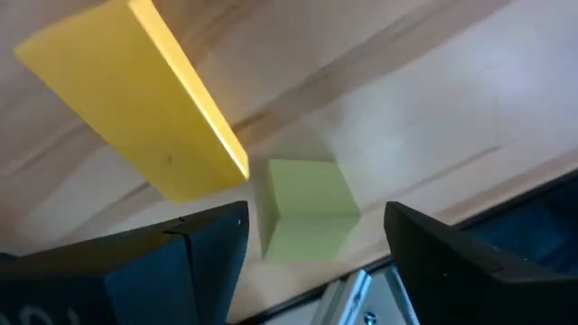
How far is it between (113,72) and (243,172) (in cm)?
4.4

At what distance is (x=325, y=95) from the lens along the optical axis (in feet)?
0.326

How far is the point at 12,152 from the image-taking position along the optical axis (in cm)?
9.0

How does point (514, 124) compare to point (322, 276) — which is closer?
point (514, 124)

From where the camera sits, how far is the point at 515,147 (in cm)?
14.2

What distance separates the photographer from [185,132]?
0.079 m

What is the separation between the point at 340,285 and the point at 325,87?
14.9 cm

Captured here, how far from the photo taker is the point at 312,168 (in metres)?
0.114

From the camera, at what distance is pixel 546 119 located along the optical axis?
0.132m

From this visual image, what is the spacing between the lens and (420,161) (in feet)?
0.438

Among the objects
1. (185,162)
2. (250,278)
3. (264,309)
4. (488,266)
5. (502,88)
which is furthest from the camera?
(264,309)

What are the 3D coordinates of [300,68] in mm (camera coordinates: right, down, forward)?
(3, -30, 91)

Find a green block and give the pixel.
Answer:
(304, 209)

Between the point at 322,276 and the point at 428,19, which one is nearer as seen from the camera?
the point at 428,19

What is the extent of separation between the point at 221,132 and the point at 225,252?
3.4 centimetres

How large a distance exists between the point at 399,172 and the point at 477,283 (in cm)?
7.9

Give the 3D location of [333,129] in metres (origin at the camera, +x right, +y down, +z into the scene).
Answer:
(0.016, -0.014, 0.111)

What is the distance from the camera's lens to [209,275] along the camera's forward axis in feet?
0.227
